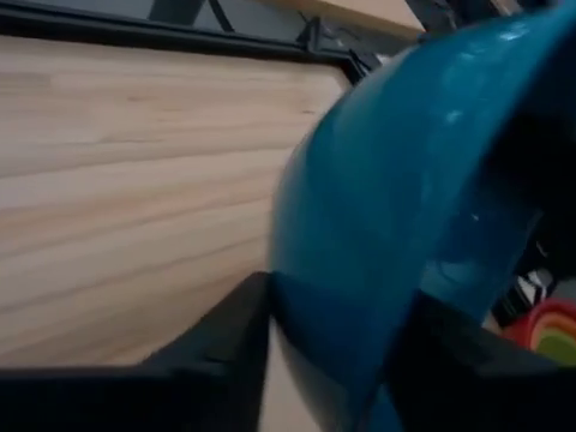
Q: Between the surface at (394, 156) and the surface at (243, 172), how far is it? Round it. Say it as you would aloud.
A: thirty-four centimetres
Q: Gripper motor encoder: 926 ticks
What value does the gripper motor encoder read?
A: 926 ticks
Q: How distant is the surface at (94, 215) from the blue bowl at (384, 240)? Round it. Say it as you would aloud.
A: twenty-eight centimetres
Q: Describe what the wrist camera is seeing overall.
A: A large, glossy blue curved dish fills much of the view, close to the dark, blurry gripper fingers at the bottom. Behind it is a pale wooden surface with visible grain and a black edge. The background is dim, with some red, yellow and green curved shapes at the right edge.
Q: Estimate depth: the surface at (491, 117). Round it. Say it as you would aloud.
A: seven centimetres
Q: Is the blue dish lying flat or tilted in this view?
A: Tilted, nearly on edge
